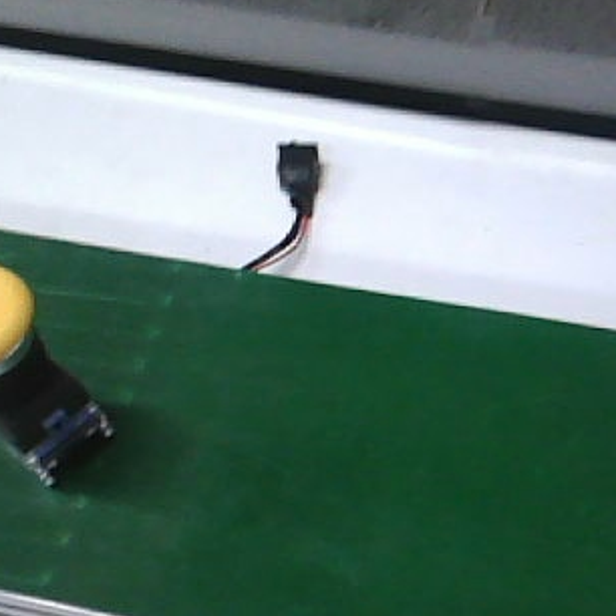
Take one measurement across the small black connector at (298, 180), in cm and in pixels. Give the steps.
True size ≈ 3.5 cm
Opposite edges: (298, 143), (298, 212)
Apparent size = 212 - 143 = 69 px
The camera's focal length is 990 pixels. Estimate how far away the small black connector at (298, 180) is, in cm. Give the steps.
Distance = focal length × true size / apparent size = 990 × 3.5 / 69 = 50.2 cm
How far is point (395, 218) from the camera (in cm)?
48.6
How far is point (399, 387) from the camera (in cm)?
35.7
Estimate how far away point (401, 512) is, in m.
0.332
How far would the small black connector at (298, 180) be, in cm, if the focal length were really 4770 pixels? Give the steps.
Distance = focal length × true size / apparent size = 4770 × 3.5 / 69 = 242.0 cm
